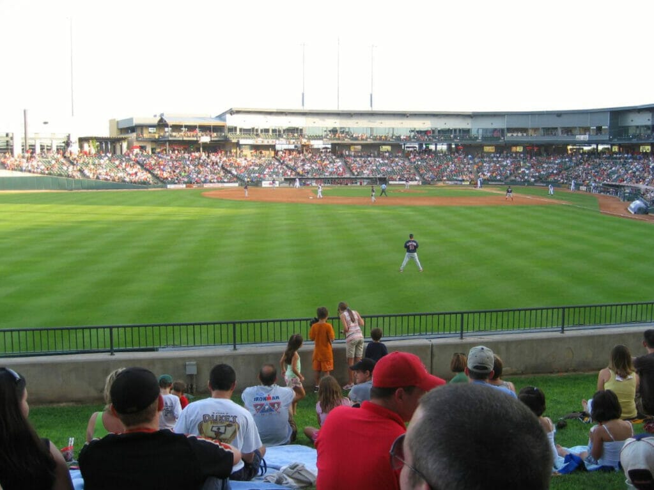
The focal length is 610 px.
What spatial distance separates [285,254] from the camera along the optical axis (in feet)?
88.8

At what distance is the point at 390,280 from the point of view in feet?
73.7

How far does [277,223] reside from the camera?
38.1 m

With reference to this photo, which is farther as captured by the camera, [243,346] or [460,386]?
[243,346]

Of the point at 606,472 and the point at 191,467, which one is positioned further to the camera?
the point at 606,472

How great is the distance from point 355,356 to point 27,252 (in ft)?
66.5

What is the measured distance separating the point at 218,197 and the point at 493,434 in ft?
193

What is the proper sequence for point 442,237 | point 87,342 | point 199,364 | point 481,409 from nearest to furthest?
point 481,409 → point 199,364 → point 87,342 → point 442,237

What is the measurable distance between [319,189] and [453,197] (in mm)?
13469

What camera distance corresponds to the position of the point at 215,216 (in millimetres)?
41402

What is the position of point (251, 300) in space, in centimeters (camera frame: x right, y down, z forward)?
(-240, 177, 1950)

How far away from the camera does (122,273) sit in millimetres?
23121

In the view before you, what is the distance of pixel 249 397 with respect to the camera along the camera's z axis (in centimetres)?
856

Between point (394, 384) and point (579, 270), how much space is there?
73.5 ft

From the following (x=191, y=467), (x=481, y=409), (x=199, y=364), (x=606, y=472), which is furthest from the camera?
(x=199, y=364)

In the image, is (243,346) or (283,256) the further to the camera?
(283,256)

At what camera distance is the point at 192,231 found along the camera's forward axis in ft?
111

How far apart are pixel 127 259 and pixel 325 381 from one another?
1958 cm

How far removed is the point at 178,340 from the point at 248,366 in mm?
4121

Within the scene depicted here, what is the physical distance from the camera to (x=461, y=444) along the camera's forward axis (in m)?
2.09

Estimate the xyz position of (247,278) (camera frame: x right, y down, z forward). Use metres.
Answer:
(-2.93, 1.24, 22.50)

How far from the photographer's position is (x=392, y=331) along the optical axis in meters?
16.8

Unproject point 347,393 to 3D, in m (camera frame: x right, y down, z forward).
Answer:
(0.41, 2.96, 12.27)
